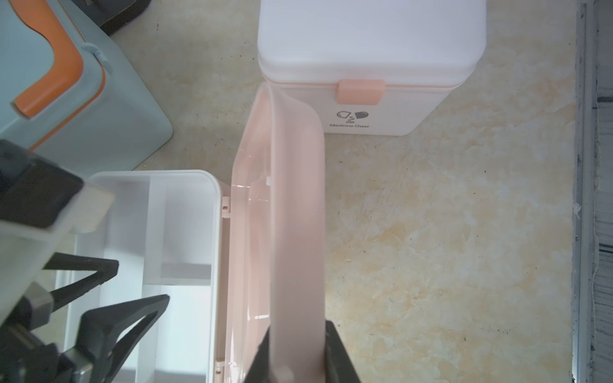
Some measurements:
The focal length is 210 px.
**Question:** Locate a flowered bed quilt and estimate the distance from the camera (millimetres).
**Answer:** not in view

